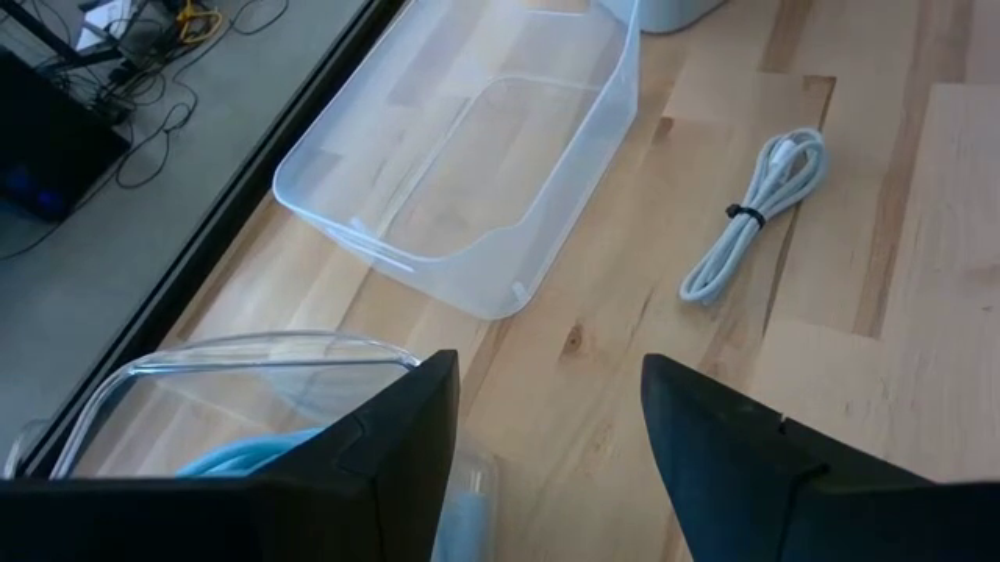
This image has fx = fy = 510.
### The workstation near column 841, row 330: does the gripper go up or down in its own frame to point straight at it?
down

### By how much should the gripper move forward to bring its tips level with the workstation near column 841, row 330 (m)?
roughly 0.109 metres

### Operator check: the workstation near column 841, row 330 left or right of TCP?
right

